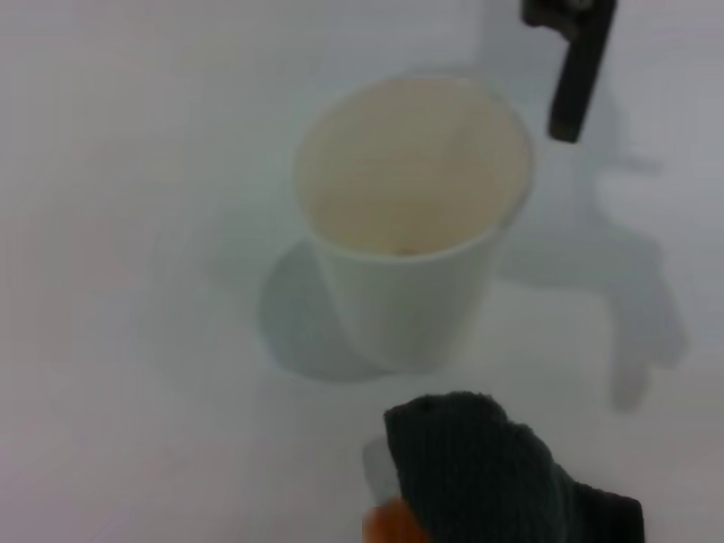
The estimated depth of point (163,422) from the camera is 24.6 centimetres.
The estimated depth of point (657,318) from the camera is 25.6 centimetres.
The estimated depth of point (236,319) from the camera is 26.9 centimetres.
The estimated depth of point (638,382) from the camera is 24.2 centimetres.
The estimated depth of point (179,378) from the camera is 25.6 centimetres.
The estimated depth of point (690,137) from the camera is 30.7 centimetres.
